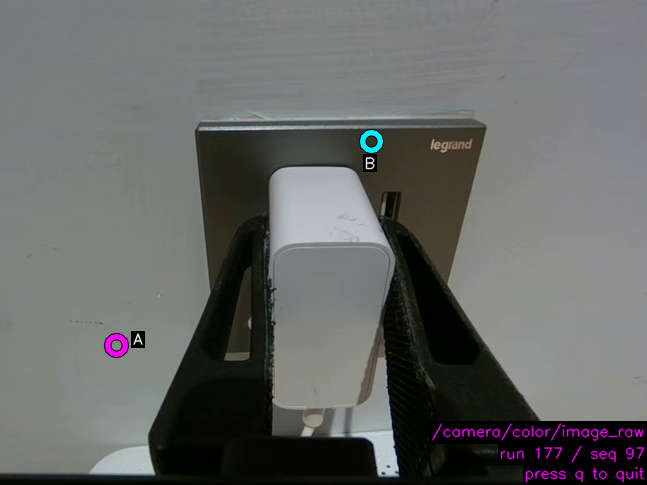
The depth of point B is 5.4 inches.
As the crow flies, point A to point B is 5.1 inches.
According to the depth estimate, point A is 6.8 inches from the camera.
